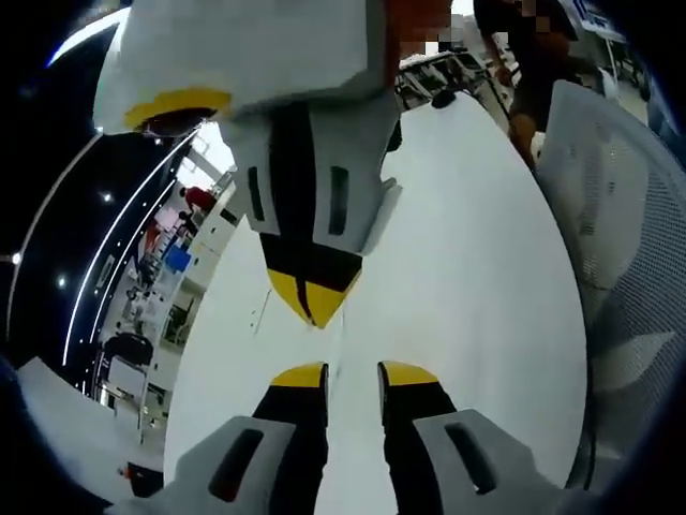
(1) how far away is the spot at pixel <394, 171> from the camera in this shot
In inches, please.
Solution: 19.1 inches
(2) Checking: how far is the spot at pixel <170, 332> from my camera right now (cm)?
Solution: 245.4 centimetres
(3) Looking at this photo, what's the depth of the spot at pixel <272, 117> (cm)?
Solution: 7.1 centimetres
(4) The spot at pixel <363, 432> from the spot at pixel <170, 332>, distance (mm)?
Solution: 3565 millimetres
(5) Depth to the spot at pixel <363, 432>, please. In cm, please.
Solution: 22.4 centimetres
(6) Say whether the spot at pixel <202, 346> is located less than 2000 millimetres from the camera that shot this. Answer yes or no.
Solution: yes
